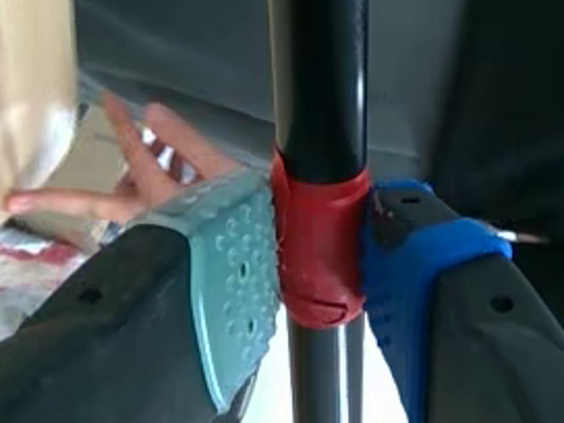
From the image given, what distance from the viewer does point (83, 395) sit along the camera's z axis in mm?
80

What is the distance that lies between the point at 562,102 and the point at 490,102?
0.051 meters

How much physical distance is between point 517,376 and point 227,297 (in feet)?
0.157

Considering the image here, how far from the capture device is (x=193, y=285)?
102mm

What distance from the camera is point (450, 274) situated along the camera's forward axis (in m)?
0.094

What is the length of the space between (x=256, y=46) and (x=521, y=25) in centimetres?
19.4

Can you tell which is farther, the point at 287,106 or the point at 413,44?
the point at 413,44

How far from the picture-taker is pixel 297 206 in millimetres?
121

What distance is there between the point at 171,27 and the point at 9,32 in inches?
5.81

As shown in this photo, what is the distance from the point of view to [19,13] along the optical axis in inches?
19.83

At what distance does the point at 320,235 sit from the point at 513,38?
0.458 meters

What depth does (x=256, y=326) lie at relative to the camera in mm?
122

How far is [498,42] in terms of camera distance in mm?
540

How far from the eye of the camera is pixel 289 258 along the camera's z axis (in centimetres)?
12.6

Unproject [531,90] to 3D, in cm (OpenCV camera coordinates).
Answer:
(17.3, -8.4, 54.3)

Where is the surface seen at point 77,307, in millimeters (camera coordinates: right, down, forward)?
(-21, 10, 89)

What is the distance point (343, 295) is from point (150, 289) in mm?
42

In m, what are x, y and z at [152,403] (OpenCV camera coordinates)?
(-0.014, 0.021, 0.093)

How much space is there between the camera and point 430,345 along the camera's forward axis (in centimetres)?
9.9

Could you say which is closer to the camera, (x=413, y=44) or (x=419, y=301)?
(x=419, y=301)

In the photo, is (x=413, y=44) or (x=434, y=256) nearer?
(x=434, y=256)
